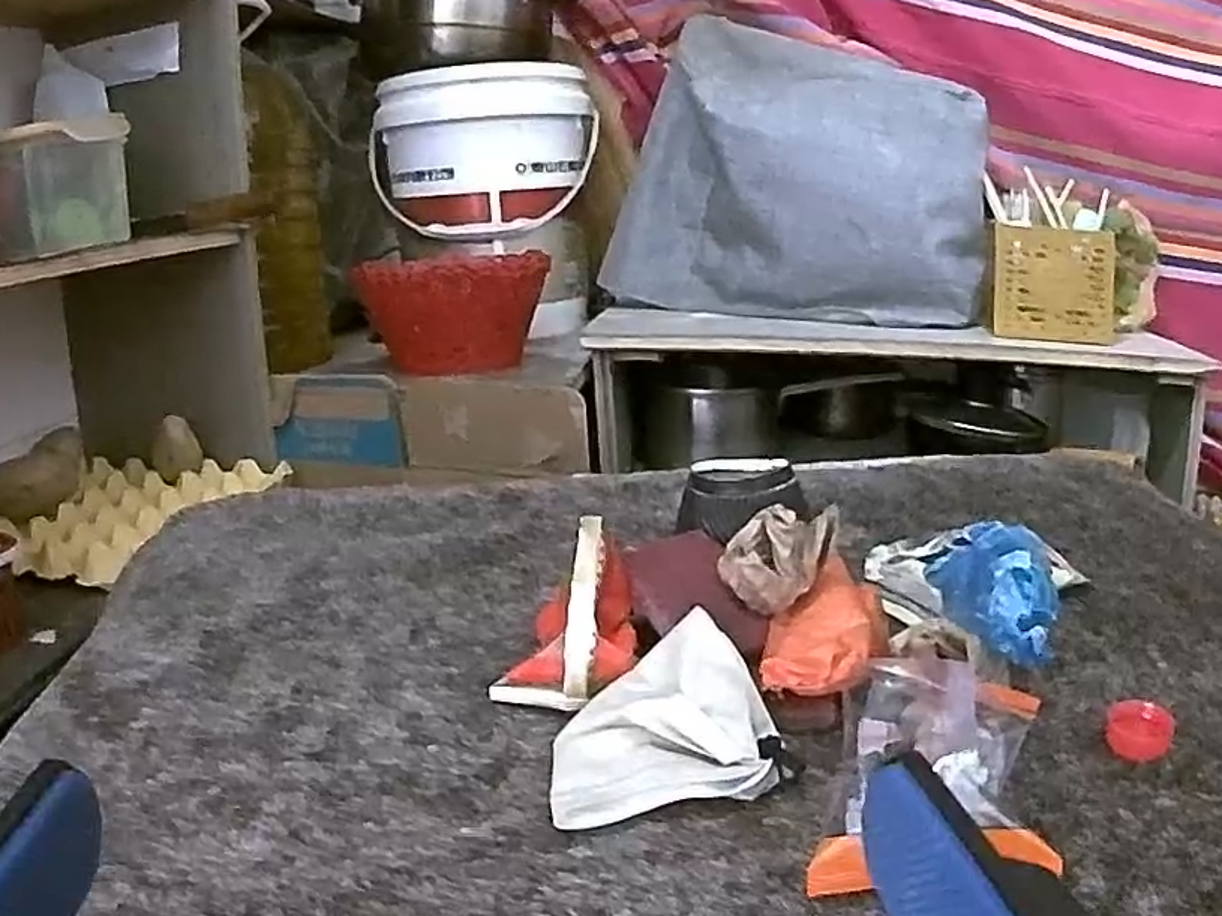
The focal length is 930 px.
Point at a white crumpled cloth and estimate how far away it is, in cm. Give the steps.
Pixel: (664, 733)
Opposite edges: (557, 737), (760, 697)
Apparent size = sqrt((760 - 557)^2 + (737 - 697)^2) = 207 px
True size: about 8.0 cm
Depth = focal length * true size / apparent size = 930 * 8.0 / 207 = 35.9 cm
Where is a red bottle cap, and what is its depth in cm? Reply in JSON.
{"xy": [1140, 729], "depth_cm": 29.8}
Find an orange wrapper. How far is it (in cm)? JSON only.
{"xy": [822, 643], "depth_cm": 37.2}
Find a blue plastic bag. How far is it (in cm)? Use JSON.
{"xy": [1002, 591], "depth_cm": 30.3}
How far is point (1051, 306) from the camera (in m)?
0.889
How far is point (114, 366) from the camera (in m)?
1.030
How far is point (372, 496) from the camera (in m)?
0.650
